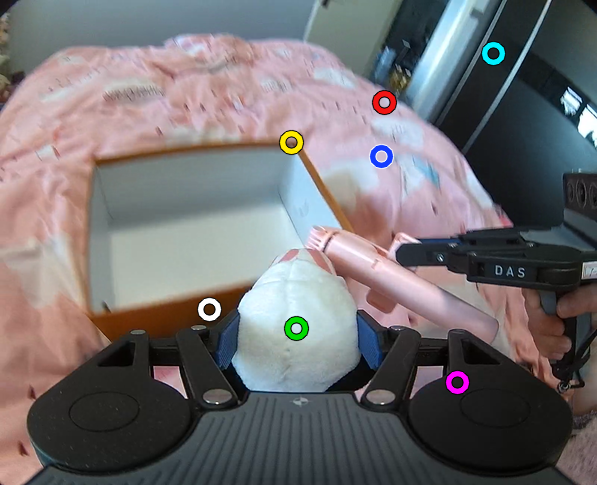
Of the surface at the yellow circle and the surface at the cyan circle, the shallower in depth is the surface at the yellow circle.
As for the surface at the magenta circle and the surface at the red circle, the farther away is the surface at the red circle.
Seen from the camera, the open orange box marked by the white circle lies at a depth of 10 in.
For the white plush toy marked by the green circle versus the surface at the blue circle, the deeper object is the surface at the blue circle.
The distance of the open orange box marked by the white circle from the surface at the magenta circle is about 9 in.
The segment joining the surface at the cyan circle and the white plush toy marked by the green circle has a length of 91 in.
